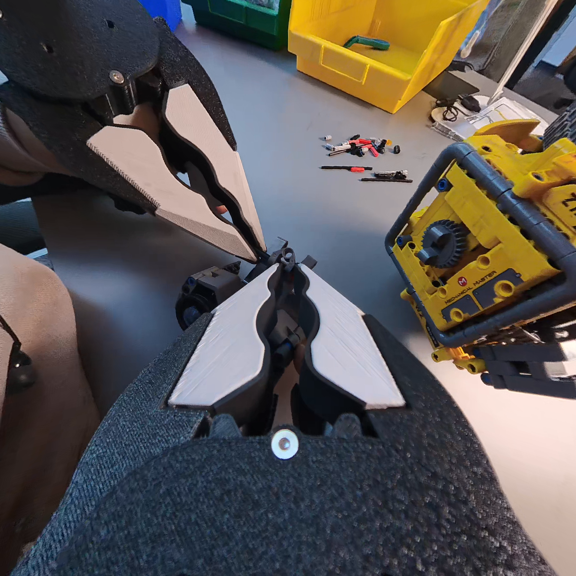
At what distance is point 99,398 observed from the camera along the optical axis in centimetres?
15.7

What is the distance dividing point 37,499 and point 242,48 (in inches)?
24.36

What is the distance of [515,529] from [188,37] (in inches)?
26.10

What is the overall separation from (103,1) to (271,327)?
0.563 feet

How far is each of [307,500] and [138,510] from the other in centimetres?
3.0

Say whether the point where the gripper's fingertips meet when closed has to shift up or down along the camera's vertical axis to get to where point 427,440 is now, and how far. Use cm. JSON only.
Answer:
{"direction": "down", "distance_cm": 5.0}

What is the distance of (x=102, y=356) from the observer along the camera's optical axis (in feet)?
0.56

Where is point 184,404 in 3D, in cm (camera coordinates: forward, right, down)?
(6.3, -2.7, 3.1)

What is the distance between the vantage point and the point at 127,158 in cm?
12.1

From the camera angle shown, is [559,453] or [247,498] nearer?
[247,498]

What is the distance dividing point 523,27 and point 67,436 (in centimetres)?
290.1

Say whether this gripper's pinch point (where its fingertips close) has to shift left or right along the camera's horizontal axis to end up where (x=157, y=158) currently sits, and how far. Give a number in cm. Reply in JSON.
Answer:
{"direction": "left", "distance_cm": 6.8}

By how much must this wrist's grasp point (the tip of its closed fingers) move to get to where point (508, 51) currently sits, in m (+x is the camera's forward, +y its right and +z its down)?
(1.569, 1.574, -1.671)

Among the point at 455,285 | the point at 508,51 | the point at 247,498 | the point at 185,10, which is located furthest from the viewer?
the point at 508,51

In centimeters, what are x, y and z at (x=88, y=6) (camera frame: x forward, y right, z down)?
(11.1, -9.2, -13.0)

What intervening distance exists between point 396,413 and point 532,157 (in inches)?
5.97

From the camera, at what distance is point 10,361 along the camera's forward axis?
11.6 cm

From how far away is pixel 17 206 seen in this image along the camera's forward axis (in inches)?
10.35

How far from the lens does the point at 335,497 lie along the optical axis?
44mm

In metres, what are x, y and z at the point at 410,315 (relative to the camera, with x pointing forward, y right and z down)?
(0.208, 0.105, 0.023)

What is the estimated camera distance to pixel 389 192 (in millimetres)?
283

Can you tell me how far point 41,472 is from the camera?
0.12 metres

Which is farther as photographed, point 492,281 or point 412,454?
point 492,281

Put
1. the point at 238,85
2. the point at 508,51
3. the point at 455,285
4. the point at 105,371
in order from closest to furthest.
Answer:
the point at 455,285 < the point at 105,371 < the point at 238,85 < the point at 508,51

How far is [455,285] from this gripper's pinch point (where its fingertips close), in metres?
0.10

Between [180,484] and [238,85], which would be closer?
[180,484]

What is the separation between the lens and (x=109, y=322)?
0.594 feet
